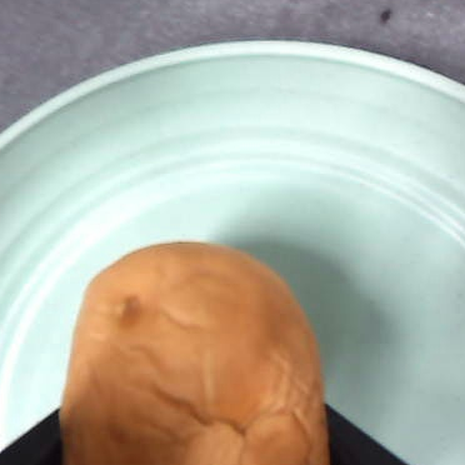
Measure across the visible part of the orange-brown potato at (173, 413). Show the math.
Physical size ≈ 4.5 cm
Endpoints: (60, 413), (324, 413)
Size in pixels = 324 − 60 = 264 px
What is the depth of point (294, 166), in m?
0.146
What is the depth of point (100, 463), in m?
0.089
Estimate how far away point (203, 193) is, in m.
0.152
